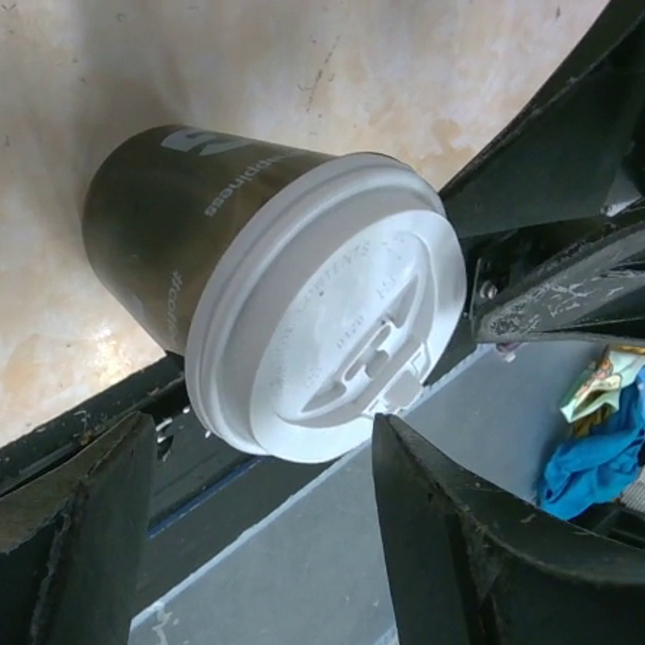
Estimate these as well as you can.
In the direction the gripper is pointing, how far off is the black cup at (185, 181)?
around 6.6 cm
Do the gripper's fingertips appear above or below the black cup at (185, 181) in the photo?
below
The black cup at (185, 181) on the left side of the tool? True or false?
true
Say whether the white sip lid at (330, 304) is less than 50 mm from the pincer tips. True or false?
true
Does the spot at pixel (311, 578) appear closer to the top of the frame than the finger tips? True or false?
false
